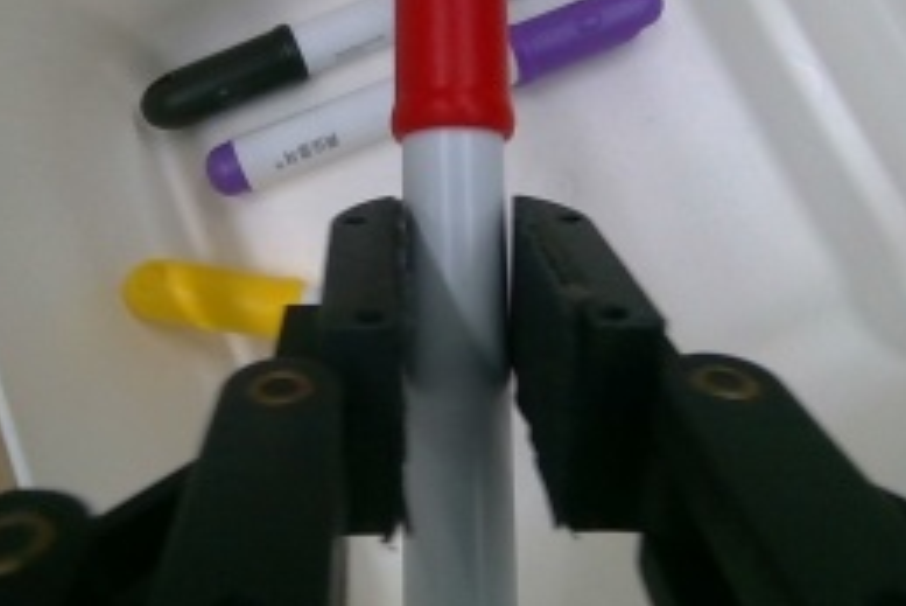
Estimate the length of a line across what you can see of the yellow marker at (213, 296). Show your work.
Physical size ≈ 1.5 cm
Edges: (208, 327), (218, 268)
Size in pixels = √((218 − 208)² + (327 − 268)²) = 60 px
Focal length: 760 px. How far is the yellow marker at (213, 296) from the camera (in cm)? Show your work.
Distance = focal length × physical size ÷ size in pixels = 760 × 1.5 ÷ 60 = 19.0 cm
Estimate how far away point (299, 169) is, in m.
0.21
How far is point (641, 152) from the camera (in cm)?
21.9
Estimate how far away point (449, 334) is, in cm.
9.4
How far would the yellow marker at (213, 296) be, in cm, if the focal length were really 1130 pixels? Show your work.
Distance = focal length × physical size ÷ size in pixels = 1130 × 1.5 ÷ 60 = 28.2 cm
